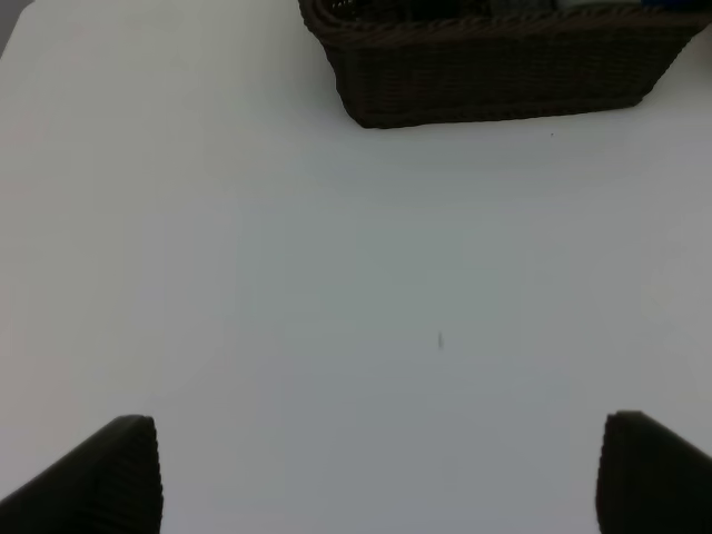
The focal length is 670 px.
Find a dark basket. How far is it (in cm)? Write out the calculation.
Pixel: (490, 79)
Endpoints: (330, 64), (670, 64)
Size in pixels = 670 − 330 = 340 px
Physical size ≈ 24.1 cm
Depth = focal length × physical size ÷ size in pixels = 670 × 24.1 ÷ 340 = 47.5 cm
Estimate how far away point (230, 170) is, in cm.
50.1
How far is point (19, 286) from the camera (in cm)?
44.2
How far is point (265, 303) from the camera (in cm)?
43.6
